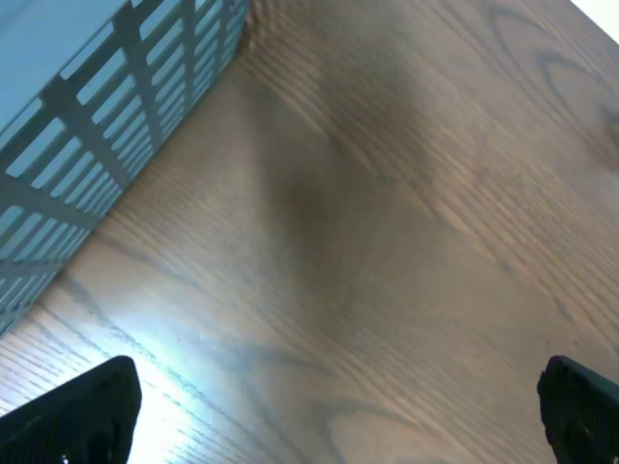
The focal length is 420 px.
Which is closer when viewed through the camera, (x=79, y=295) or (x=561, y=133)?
(x=79, y=295)

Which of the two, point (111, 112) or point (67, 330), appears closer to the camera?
point (111, 112)

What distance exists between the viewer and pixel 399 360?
1.296 feet

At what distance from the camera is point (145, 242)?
364 millimetres

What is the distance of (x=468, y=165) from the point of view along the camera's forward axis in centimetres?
43.7

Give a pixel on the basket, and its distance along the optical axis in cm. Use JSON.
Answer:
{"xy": [62, 154], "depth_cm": 19.2}

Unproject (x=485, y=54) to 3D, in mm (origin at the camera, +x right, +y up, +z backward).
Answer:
(199, 200, -458)

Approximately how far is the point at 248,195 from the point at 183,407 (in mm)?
189

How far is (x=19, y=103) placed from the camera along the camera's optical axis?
5.33 inches

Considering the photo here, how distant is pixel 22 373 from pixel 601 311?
0.562 m

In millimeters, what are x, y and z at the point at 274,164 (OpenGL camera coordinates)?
(-32, 63, -394)

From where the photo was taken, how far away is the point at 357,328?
0.391m

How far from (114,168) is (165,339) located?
0.153 meters

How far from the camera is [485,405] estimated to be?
1.334ft

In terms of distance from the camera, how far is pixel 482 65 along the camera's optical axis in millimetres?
456

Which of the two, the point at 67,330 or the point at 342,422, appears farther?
the point at 342,422

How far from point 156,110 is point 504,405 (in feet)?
1.357

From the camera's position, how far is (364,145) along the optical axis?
0.415m
